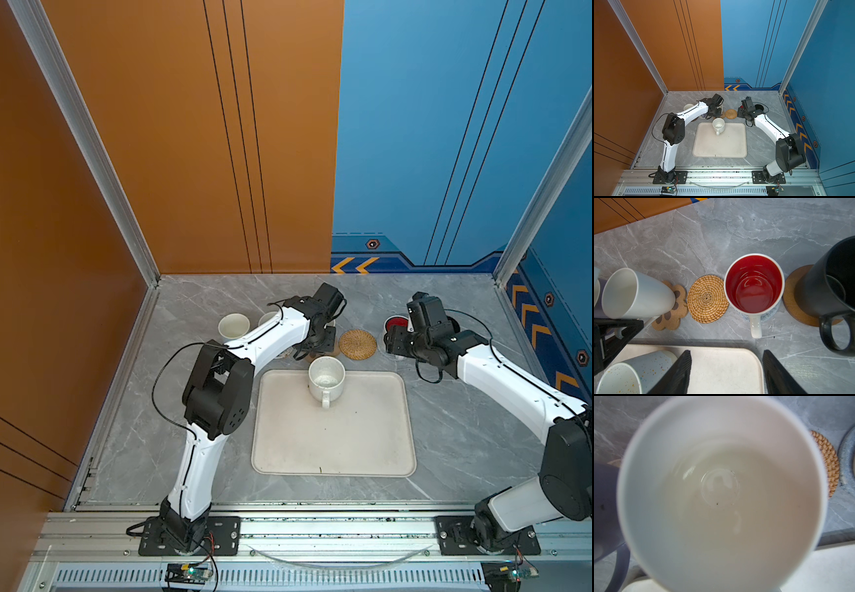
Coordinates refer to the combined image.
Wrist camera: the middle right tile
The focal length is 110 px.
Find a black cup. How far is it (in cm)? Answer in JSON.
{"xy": [847, 283], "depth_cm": 17.7}
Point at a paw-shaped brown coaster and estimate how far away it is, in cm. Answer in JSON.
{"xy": [674, 308], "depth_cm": 27.1}
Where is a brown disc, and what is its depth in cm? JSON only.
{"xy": [792, 300], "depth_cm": 20.7}
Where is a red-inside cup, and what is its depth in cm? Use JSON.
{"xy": [753, 286], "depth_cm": 23.0}
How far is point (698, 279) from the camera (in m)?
0.275
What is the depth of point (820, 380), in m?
0.182
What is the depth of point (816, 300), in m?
0.143
